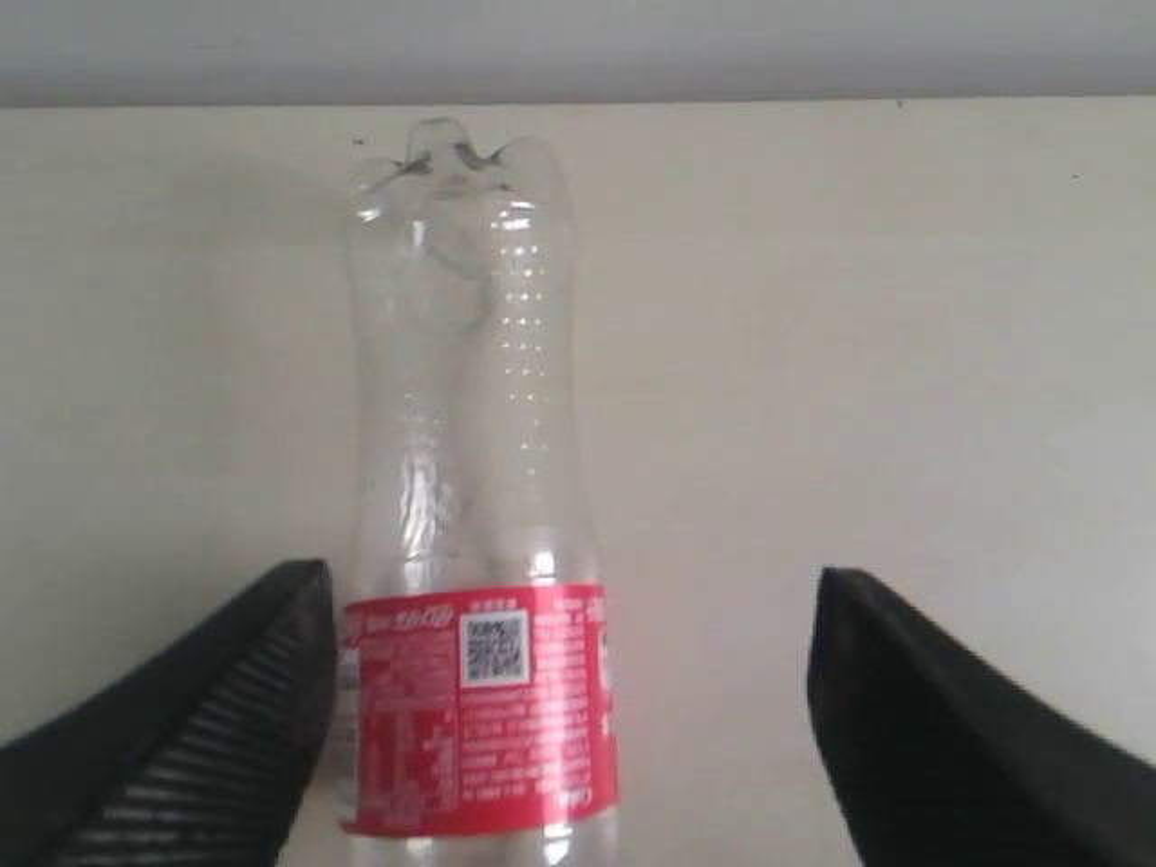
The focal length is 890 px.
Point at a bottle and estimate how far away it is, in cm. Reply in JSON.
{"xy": [479, 754], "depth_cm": 17.7}
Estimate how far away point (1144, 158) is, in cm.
31.9
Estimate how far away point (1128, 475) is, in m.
0.283
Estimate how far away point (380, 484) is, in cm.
25.2
